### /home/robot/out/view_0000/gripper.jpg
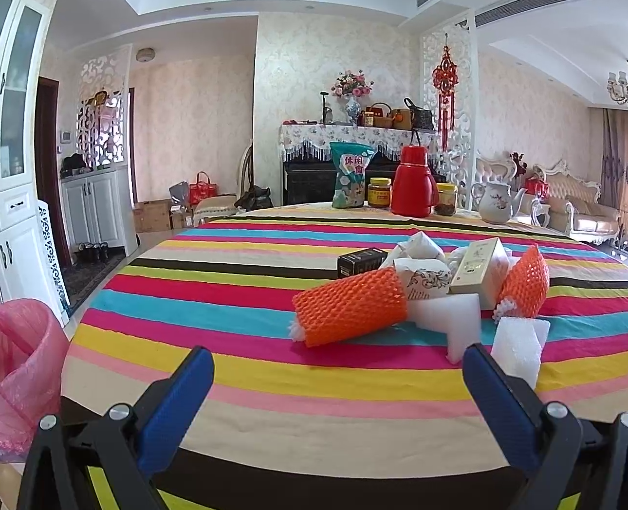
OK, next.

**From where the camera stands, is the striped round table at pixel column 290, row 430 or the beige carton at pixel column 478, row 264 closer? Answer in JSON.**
{"result": "striped round table"}

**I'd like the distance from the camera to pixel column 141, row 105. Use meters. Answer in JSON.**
{"result_m": 3.399}

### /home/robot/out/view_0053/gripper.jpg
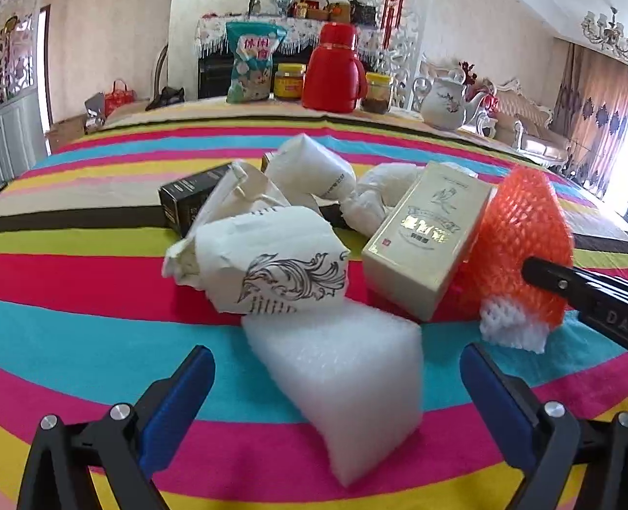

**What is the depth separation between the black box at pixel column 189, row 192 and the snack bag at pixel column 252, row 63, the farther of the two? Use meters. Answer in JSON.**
{"result_m": 0.404}

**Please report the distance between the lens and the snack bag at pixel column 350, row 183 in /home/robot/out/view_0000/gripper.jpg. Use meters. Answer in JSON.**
{"result_m": 0.990}

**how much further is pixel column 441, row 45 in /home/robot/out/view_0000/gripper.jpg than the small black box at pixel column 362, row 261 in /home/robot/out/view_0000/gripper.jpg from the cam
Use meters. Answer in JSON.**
{"result_m": 1.787}

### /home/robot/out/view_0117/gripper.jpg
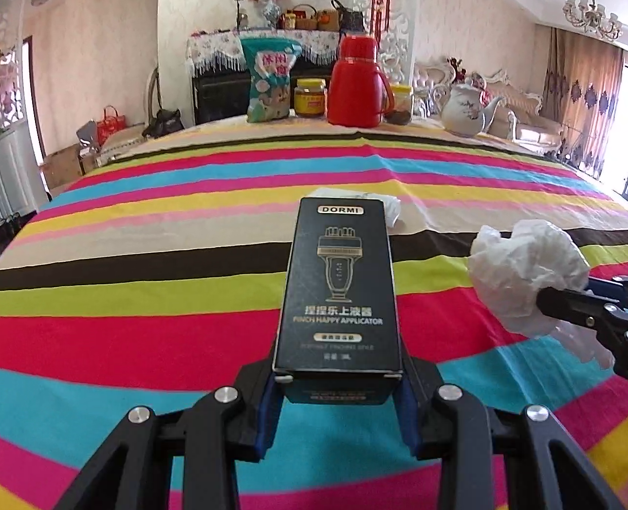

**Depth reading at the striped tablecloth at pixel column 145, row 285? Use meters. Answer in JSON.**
{"result_m": 0.235}

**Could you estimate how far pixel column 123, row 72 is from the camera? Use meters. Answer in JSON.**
{"result_m": 2.545}

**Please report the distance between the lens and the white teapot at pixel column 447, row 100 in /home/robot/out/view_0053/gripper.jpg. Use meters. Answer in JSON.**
{"result_m": 0.621}

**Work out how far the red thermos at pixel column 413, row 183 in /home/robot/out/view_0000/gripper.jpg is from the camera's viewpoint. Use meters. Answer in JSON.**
{"result_m": 0.887}

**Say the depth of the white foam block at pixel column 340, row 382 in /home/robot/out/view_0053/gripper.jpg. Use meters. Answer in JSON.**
{"result_m": 0.097}

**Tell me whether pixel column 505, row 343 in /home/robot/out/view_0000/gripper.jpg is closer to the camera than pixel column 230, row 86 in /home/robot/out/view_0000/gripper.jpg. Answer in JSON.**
{"result": true}

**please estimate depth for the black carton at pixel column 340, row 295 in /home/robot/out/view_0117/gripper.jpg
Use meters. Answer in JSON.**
{"result_m": 0.101}

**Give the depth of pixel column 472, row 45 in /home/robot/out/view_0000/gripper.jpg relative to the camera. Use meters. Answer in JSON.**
{"result_m": 1.870}

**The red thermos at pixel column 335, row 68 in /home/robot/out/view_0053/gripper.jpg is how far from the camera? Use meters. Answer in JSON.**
{"result_m": 0.593}

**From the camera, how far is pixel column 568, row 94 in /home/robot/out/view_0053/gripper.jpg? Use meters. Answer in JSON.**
{"result_m": 2.929}

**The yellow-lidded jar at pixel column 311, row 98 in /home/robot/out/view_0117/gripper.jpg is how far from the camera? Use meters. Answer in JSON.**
{"result_m": 0.696}

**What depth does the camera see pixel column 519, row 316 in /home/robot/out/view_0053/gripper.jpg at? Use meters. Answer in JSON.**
{"result_m": 0.153}

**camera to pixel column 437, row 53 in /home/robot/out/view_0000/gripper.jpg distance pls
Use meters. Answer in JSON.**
{"result_m": 2.327}

